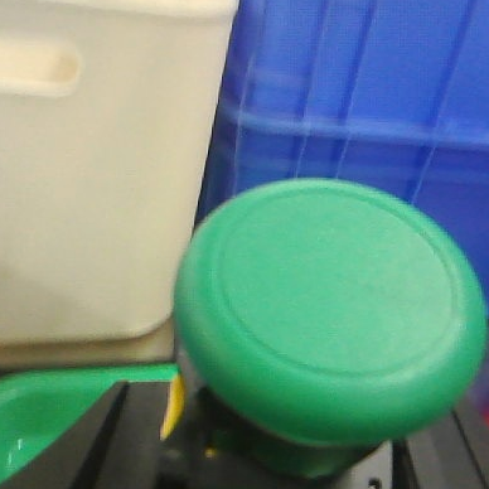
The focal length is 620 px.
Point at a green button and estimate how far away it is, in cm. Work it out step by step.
Pixel: (329, 310)
Opposite edges: (175, 312), (483, 312)
Size in the image = 483 − 175 = 308 px
Real size ≈ 3.9 cm
Distance = focal length × real size / size in the image = 620 × 3.9 / 308 = 7.9 cm
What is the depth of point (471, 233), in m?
0.480
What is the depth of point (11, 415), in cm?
33.2
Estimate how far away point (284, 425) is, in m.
0.072
